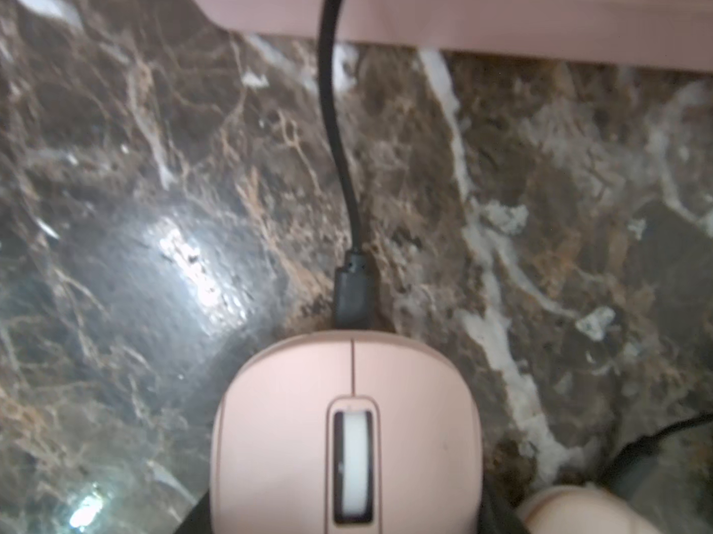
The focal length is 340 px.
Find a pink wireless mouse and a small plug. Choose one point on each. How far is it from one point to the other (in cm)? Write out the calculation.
Pink wireless mouse: at (348, 433), depth: about 6.7 cm
Small plug: at (352, 276), depth: about 8.5 cm
Difference across the image: about 2.9 cm
Depth difference = 8.5 - 6.7 = 1.8 cm
Total distance = sqrt(difference across the image^2 + depth difference^2) = sqrt(2.9^2 + 1.8^2) = 3.4 cm
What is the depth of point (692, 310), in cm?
9.5
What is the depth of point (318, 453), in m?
0.066
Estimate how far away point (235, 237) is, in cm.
8.4
